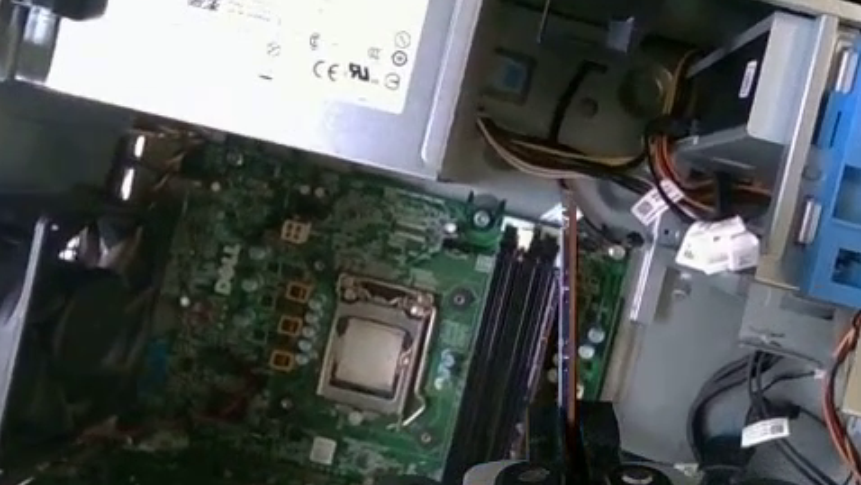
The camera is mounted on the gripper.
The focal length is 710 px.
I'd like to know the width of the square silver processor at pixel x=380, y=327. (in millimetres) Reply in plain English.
Maybe 48mm.
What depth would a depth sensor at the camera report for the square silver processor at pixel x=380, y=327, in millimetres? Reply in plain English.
Estimated at 366mm.
